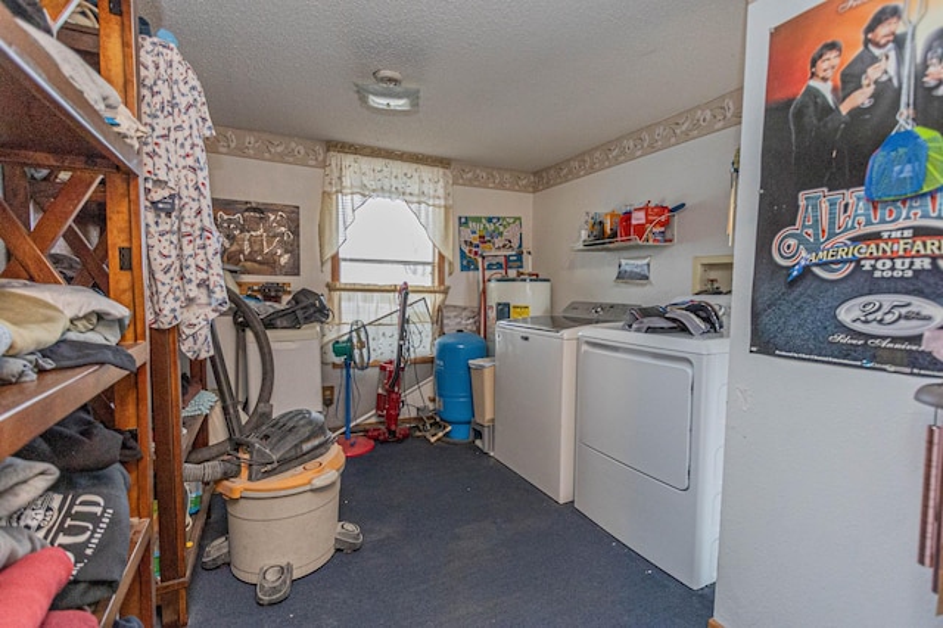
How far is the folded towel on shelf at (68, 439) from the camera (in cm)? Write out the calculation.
Endpoints: (15, 453), (121, 453)
Real size ≈ 18.4 cm
Apparent size = 121 − 15 = 106 px
Focal length ≈ 440 px
Depth = focal length × real size / apparent size = 440 × 18.4 / 106 = 76.4 cm
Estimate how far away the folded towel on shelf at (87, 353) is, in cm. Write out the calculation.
Endpoints: (39, 353), (133, 356)
Real size ≈ 14.3 cm
Apparent size = √((133 − 39)² + (356 − 353)²) = 94 px
Depth = focal length × real size / apparent size = 440 × 14.3 / 94 = 66.9 cm
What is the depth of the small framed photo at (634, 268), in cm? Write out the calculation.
Endpoints: (616, 270), (650, 270)
Real size ≈ 24.8 cm
Apparent size = 650 − 616 = 34 px
Depth = focal length × real size / apparent size = 440 × 24.8 / 34 = 320.9 cm
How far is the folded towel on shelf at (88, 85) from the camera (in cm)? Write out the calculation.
Endpoints: (24, 20), (138, 150)
Real size ≈ 28.0 cm
Apparent size = √((138 − 24)² + (150 − 20)²) = 173 px
Depth = focal length × real size / apparent size = 440 × 28.0 / 173 = 71.2 cm
